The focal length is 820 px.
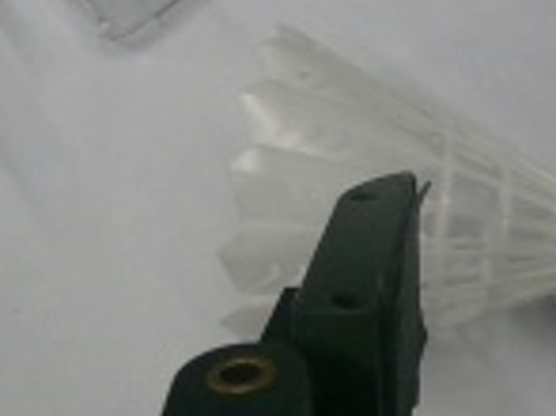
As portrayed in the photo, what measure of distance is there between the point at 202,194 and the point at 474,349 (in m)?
0.08

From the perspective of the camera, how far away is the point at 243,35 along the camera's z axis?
21.7cm

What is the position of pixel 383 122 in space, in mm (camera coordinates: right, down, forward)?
(18, -14, 138)

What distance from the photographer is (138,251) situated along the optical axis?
0.660 feet

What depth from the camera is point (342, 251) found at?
9.0 centimetres

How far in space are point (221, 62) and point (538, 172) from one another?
0.11 meters

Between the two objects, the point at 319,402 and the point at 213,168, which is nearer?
the point at 319,402

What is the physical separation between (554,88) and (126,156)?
0.10 meters

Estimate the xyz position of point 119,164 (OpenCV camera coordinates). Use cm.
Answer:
(-3.7, -1.0, 21.4)

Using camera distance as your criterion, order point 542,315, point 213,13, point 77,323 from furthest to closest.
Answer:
1. point 213,13
2. point 77,323
3. point 542,315

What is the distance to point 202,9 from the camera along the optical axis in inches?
8.93

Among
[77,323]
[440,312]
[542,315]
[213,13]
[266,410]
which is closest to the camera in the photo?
[266,410]

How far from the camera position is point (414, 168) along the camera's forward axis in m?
0.13

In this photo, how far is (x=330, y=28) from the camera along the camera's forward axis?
208mm

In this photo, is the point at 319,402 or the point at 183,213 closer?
the point at 319,402

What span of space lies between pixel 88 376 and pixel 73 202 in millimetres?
45

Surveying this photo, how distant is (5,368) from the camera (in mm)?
201

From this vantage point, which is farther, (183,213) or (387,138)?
(183,213)

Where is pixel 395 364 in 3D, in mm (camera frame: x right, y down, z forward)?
(12, 15, 80)

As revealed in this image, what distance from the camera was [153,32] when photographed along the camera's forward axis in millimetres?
230

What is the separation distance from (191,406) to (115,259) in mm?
133

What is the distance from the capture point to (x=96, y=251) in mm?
206

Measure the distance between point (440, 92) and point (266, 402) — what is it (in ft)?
0.42
